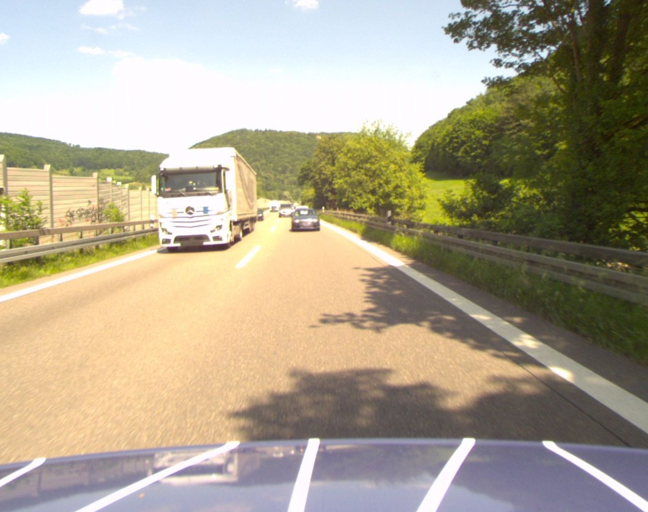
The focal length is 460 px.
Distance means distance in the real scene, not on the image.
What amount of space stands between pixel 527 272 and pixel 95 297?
7.94 metres

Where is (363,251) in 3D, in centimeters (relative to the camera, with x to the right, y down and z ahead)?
(128, -19, 1494)

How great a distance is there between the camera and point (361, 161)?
5370 cm

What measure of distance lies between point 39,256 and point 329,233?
14.0 meters

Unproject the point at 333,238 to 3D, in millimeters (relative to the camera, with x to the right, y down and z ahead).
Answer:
(427, -840, 20514)

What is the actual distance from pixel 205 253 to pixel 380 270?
8311 mm

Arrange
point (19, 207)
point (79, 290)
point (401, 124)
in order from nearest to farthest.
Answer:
point (79, 290) → point (19, 207) → point (401, 124)

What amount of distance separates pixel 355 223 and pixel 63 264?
1509cm

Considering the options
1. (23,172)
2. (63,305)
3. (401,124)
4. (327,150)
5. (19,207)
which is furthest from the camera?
(327,150)

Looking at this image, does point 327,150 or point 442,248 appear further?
point 327,150

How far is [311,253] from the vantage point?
15.5 metres

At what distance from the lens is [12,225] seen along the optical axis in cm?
1425

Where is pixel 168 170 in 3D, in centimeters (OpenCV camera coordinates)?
(-570, -316, 1638)

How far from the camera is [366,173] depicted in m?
51.8

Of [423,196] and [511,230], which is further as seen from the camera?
[423,196]

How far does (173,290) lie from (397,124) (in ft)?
163

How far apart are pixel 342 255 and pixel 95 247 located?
8.34 meters

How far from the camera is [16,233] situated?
1270cm

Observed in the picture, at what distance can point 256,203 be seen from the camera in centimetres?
2979

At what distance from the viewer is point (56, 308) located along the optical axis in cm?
835

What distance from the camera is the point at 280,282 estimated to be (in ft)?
32.5

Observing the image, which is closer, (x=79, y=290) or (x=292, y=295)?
(x=292, y=295)

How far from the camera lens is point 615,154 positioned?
1338cm
